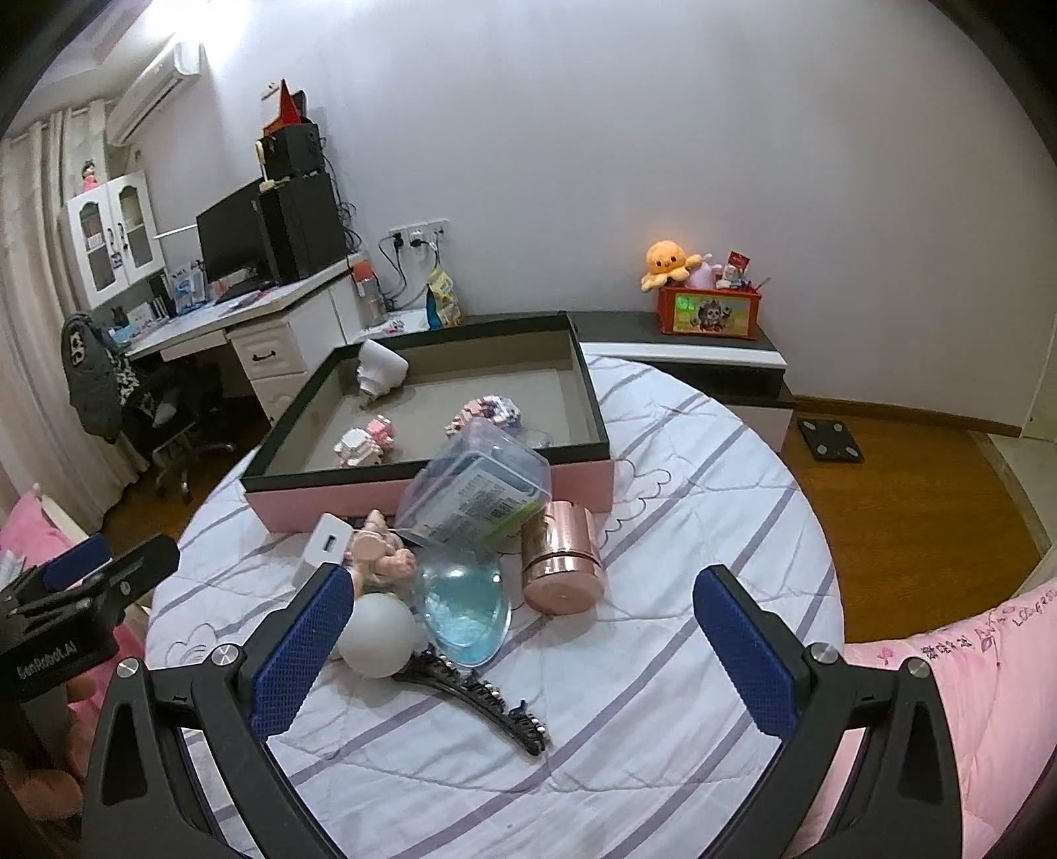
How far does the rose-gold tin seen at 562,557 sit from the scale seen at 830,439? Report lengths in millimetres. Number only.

1617

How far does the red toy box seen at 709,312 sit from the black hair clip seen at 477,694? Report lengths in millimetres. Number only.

1255

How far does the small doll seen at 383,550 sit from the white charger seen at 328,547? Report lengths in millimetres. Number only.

53

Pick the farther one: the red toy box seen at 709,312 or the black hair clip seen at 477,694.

red toy box

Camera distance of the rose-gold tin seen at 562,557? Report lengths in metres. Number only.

0.209

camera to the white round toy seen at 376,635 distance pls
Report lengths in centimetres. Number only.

18.5

